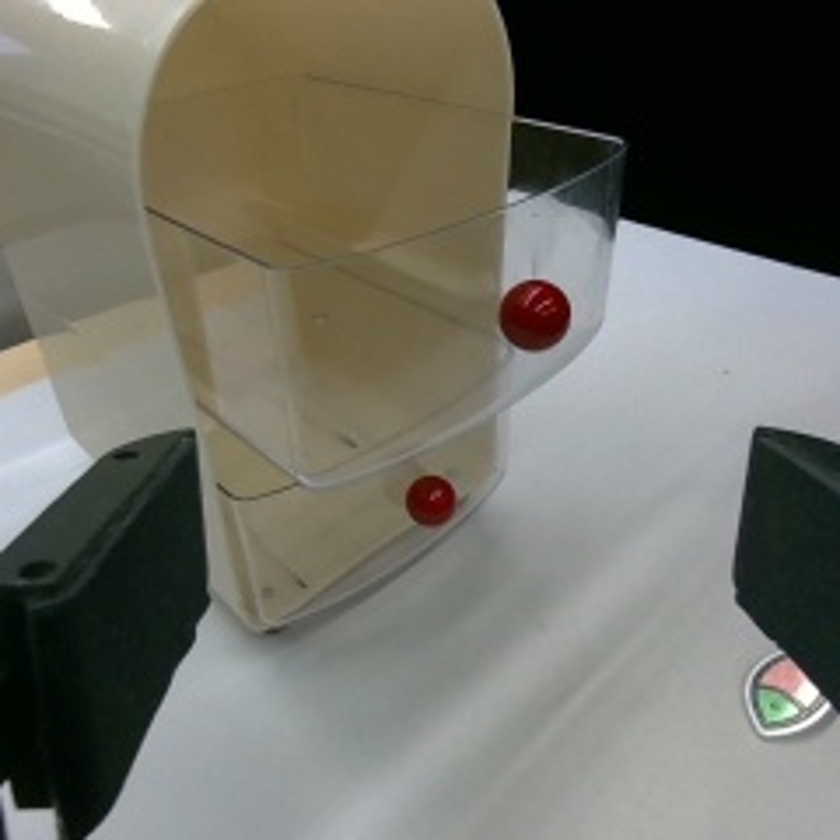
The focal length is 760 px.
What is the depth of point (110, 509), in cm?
7.7
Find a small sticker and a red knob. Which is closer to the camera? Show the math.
Small sticker: at (789, 708), depth ≈ 24.4 cm
Red knob: at (537, 302), depth ≈ 18.0 cm
Comparison: 18.0 < 24.4
Closer to the camera: red knob
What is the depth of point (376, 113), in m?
0.281
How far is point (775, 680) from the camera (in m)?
0.250
